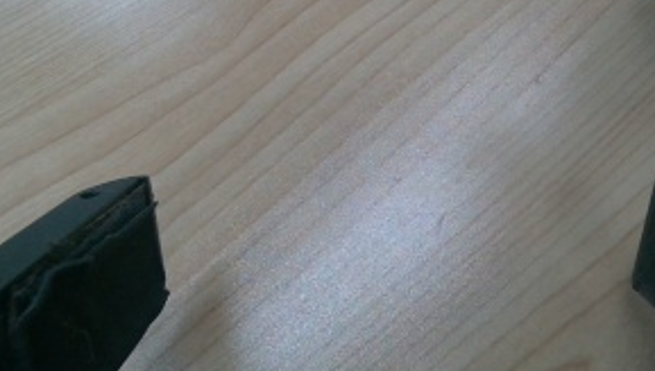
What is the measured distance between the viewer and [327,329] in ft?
0.34

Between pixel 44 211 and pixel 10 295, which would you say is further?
pixel 44 211

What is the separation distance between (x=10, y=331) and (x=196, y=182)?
7.2 centimetres

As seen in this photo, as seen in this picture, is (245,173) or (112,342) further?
(245,173)

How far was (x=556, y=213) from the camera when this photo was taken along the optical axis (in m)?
0.11

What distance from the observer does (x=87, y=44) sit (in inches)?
5.93

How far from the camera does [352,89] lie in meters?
0.13

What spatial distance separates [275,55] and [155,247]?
7.8 cm

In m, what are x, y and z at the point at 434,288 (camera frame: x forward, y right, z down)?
(0.106, 0.024, 0.023)

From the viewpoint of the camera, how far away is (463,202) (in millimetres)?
115

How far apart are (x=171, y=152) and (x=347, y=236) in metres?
0.05

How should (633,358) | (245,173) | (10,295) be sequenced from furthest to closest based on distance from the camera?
(245,173) > (633,358) > (10,295)

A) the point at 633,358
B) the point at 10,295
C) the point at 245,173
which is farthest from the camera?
the point at 245,173

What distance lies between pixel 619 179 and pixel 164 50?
5.01 inches

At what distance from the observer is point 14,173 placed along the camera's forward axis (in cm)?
13.2

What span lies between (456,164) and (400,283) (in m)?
0.03

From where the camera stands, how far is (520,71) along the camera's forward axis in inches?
5.16

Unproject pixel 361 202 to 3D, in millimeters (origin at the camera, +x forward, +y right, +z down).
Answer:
(118, 8, 4)

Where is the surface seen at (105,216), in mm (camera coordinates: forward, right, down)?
(72, -31, 4)

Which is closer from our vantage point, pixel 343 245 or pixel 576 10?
pixel 343 245

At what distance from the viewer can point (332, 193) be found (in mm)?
120

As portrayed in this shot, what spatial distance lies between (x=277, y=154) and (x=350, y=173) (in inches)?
0.76

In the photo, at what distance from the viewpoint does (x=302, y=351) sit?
103mm
